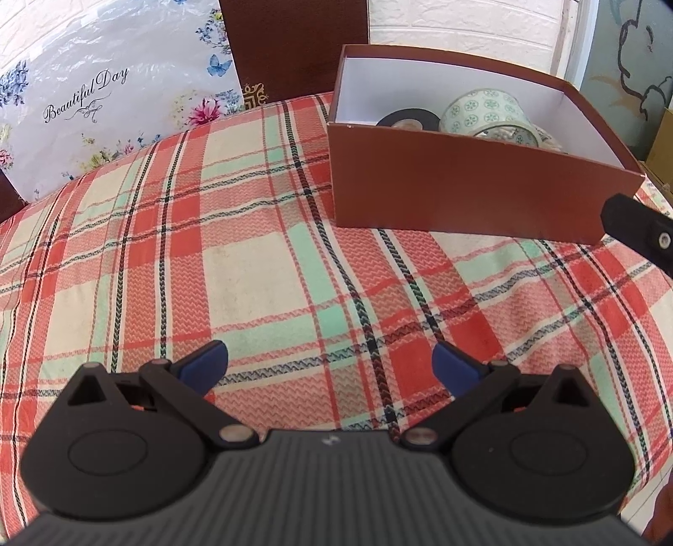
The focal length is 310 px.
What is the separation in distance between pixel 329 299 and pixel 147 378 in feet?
0.503

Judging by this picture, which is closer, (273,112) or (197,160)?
(197,160)

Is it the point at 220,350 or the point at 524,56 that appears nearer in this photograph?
the point at 220,350

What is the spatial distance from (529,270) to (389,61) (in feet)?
0.804

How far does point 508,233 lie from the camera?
0.238 metres

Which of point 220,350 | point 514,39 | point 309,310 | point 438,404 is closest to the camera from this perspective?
point 220,350

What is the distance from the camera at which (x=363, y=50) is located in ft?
0.864

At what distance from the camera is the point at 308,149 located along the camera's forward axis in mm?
327

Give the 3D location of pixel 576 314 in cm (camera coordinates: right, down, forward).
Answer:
(19.4, 3.4, 18.7)

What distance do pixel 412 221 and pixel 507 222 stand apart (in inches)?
3.20

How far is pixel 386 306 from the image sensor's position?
213 mm

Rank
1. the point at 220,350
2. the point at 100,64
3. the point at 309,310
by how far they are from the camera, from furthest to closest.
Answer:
the point at 100,64, the point at 309,310, the point at 220,350

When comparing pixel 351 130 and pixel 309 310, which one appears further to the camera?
pixel 309 310

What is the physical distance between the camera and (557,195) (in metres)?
0.188

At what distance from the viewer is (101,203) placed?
31.2 cm

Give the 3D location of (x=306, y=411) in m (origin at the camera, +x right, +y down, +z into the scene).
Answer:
(-0.013, 0.085, 0.175)

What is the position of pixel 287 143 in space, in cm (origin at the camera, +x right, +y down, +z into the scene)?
(-4.7, -14.4, 33.6)

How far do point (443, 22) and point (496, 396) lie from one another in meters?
0.554

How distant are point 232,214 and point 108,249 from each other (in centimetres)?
14.1

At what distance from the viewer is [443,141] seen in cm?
17.0

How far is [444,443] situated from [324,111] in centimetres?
39.2

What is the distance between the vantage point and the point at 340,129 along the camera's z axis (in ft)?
0.580

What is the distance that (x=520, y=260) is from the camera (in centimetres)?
22.2
